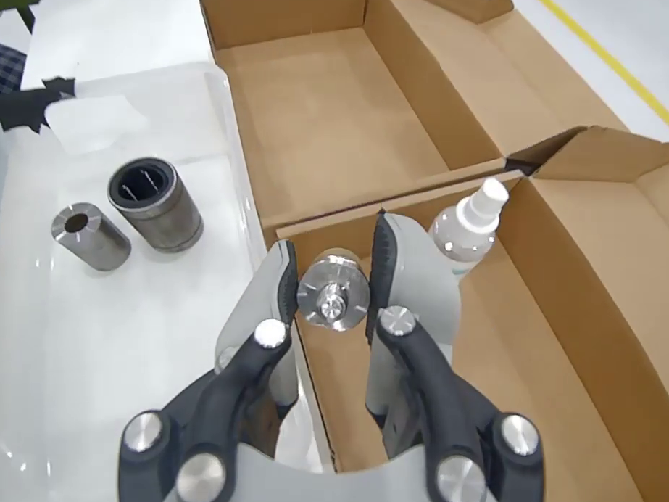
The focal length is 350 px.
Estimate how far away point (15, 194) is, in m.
0.317
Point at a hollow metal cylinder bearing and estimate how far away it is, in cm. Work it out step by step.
Location: (164, 210)
Edges: (124, 165), (195, 242)
Size in pixels = sqrt((195 - 124)^2 + (242 - 165)^2) = 105 px
Real size ≈ 8.3 cm
Distance from the camera = focal length * real size / size in pixels = 350 * 8.3 / 105 = 27.7 cm
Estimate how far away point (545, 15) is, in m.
1.739
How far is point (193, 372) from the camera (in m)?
0.270
